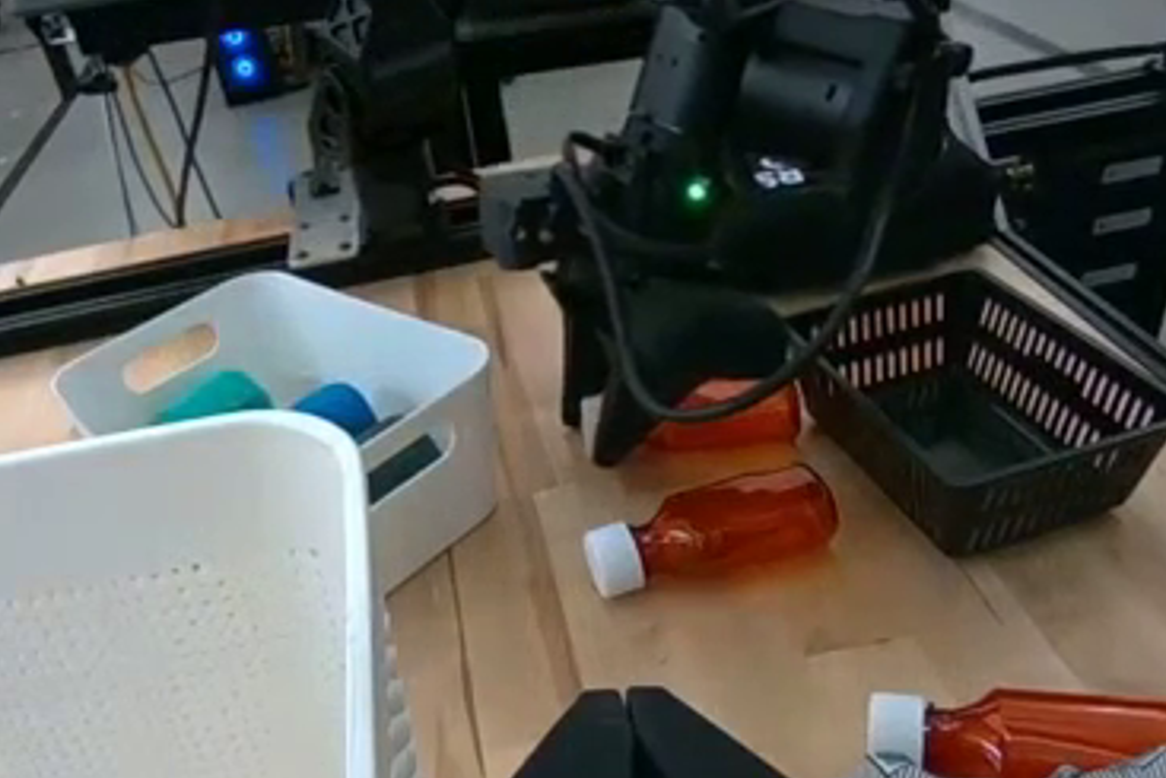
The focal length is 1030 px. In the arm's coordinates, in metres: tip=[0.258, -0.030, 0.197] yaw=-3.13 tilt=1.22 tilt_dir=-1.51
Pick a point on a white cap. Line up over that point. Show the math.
White cap: pixel (611, 541)
Where the gripper would land: below the picture
Offset right in the picture: about -0.005 m
Offset up in the picture: about 0.261 m
Picture right, in the arm's axes = (cos(yaw), sin(yaw)) = (cos(-3.13), sin(-3.13)) = (-1.000, -0.012)
Picture up, in the arm's axes = (-sin(yaw), cos(yaw)) = (0.012, -1.000)
Move = offset right * picture right + offset up * picture up = -0.005 * (-1.000, -0.012) + 0.261 * (0.012, -1.000) = (0.008, -0.261) m
Target = tip + move = (0.258, -0.030) + (0.008, -0.261) = (0.266, -0.291) m
Length of the move = sqrt(0.008^2 + (-0.261)^2) = 0.261 m
Lined up before moving (within 0.02 m)? 0.261 >= 0.02, so no
